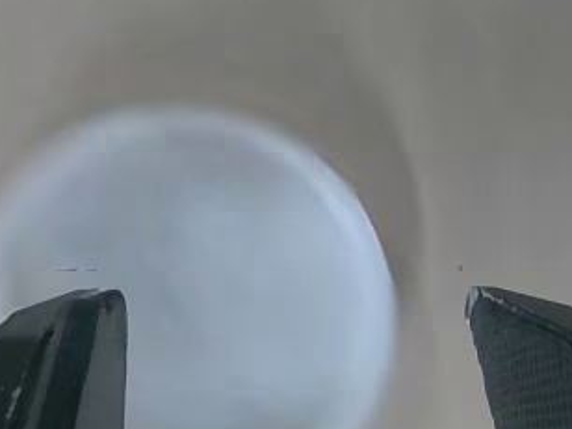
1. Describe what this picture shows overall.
This is a blurry close-up of a smooth, round white object, possibly a plate or a lid, on a plain beige-grey surface. Dark gripper fingers reach in from the lower left and lower right. Nothing else stands out in view.
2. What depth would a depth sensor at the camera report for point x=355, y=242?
0.129 metres.
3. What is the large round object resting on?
The round object is on a plain beige-grey surface.
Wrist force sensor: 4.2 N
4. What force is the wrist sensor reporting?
4.2 N
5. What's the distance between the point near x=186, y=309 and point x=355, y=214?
0.034 metres.
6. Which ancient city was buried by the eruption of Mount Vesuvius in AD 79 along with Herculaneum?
Pompeii
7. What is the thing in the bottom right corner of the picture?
A dark gripper finger
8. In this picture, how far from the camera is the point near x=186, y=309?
0.124 metres.
